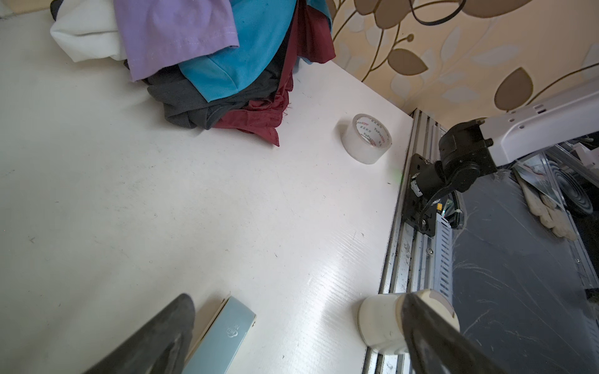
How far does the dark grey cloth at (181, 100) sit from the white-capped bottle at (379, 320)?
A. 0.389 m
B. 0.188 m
A

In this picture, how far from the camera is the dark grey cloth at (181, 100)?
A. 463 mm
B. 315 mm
B

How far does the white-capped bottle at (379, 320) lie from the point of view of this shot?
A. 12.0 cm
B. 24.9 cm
B

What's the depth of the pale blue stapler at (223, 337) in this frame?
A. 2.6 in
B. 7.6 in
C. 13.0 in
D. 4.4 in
B

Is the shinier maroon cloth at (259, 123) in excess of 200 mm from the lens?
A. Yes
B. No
A

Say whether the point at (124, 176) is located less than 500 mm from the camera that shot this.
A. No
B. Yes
B

